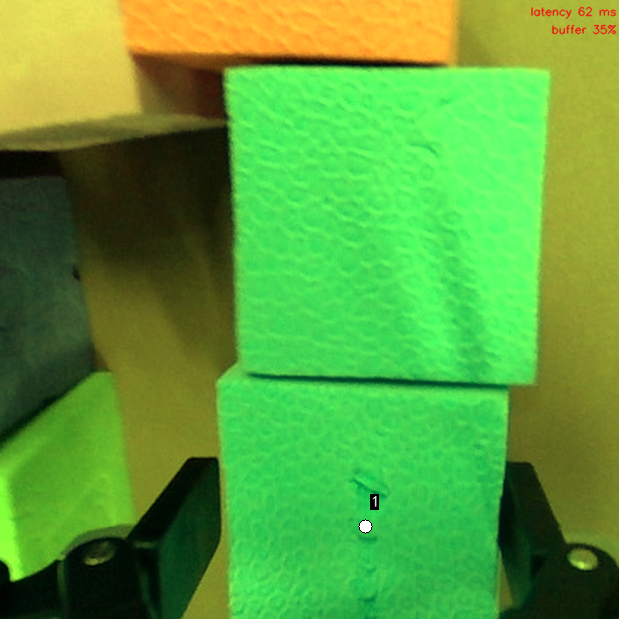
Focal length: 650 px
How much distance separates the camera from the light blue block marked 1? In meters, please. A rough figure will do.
0.13

